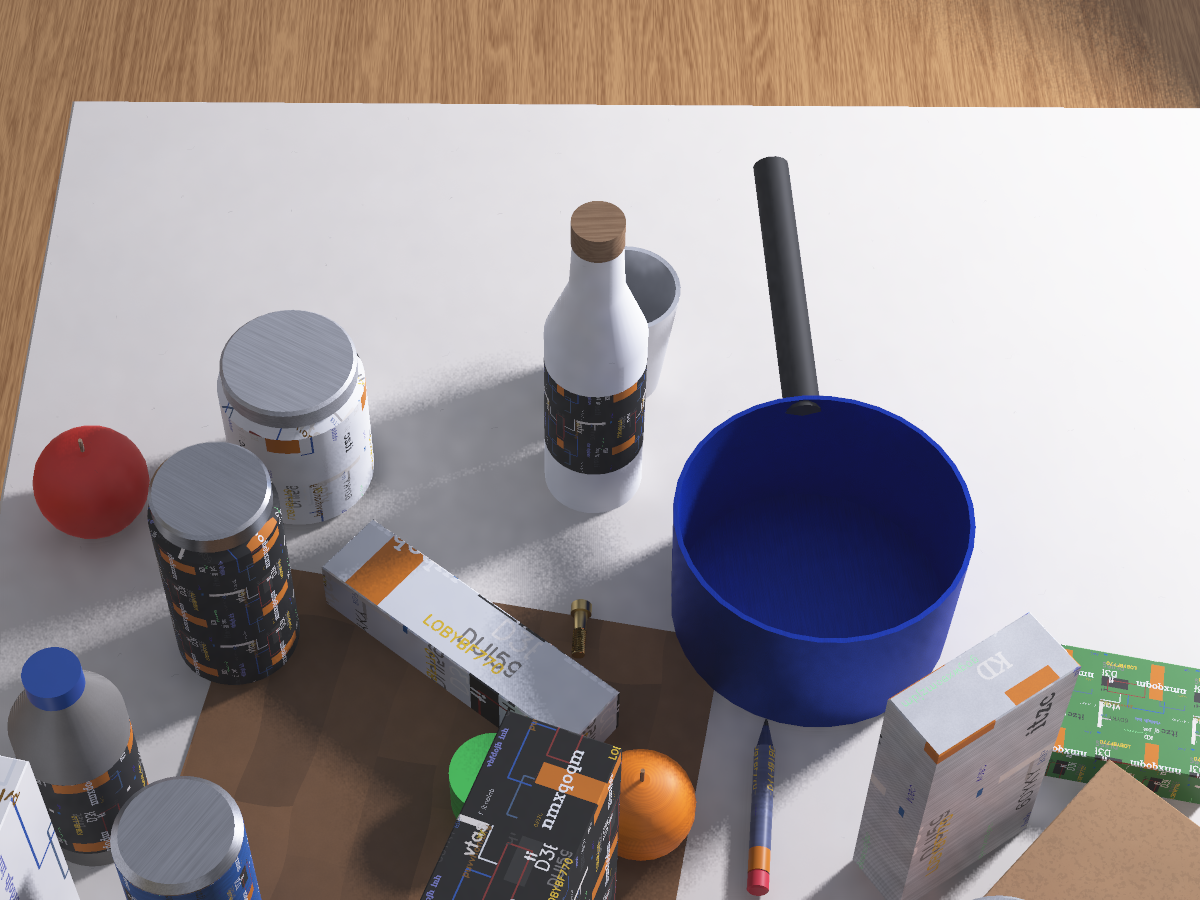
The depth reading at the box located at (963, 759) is 116cm.
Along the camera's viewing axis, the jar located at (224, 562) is 124cm out.
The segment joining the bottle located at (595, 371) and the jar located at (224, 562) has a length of 23cm.
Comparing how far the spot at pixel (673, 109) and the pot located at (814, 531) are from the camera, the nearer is the pot located at (814, 531).
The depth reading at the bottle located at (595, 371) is 132cm.
